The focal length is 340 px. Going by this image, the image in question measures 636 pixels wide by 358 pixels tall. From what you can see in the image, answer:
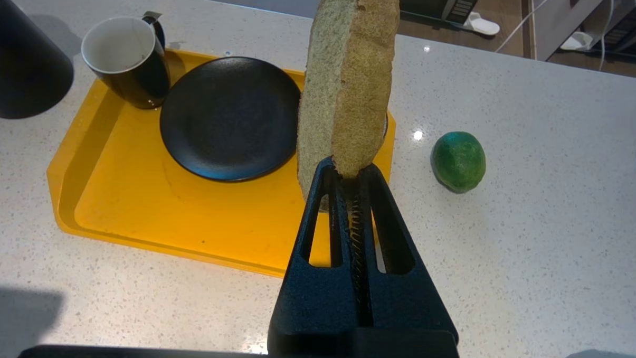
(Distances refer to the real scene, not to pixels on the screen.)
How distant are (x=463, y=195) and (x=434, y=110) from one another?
0.142m

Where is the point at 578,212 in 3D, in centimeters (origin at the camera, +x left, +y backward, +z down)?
(-37.3, -48.5, 4.7)

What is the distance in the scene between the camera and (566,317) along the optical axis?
430 mm

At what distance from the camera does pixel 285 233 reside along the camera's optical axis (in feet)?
1.464

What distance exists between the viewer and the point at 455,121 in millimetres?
528

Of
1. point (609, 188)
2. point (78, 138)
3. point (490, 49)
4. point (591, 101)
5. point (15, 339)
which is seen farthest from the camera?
point (490, 49)

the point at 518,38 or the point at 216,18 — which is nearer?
the point at 216,18

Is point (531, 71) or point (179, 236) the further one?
point (531, 71)

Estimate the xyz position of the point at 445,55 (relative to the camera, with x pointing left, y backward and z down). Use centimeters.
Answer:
(-21.3, -57.3, -20.7)

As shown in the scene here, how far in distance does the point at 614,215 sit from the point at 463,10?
1.568m

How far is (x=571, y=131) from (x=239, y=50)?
544 millimetres

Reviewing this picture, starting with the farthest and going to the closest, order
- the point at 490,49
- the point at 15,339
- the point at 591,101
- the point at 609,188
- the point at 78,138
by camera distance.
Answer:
the point at 490,49 → the point at 591,101 → the point at 609,188 → the point at 78,138 → the point at 15,339

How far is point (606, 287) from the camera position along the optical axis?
1.468ft

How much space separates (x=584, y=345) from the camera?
41.9cm

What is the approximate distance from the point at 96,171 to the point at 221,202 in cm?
18.2

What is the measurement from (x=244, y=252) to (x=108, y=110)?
289 millimetres

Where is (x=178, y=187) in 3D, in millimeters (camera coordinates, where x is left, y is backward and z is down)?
(192, -463, 11)

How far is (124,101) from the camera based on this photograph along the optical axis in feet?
1.658

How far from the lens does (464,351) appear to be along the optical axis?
40.7 cm

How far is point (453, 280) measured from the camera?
0.439m

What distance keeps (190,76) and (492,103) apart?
0.473m

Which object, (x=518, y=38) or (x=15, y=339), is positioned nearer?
(x=15, y=339)

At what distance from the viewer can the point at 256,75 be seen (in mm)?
518
